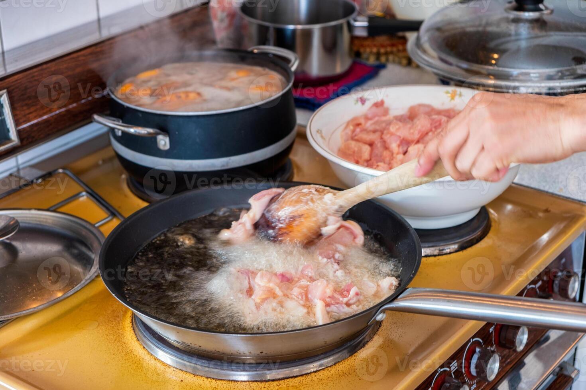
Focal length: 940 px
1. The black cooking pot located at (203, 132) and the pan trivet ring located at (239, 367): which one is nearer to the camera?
The pan trivet ring is in front.
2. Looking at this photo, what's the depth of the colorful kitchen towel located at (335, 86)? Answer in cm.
130.6 centimetres from the camera.
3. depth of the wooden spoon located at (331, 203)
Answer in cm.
93.3 centimetres from the camera.
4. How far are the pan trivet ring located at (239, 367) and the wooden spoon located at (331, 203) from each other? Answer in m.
Just about 0.195 metres.
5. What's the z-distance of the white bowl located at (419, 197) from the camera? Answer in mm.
The white bowl located at (419, 197) sits about 957 millimetres away.
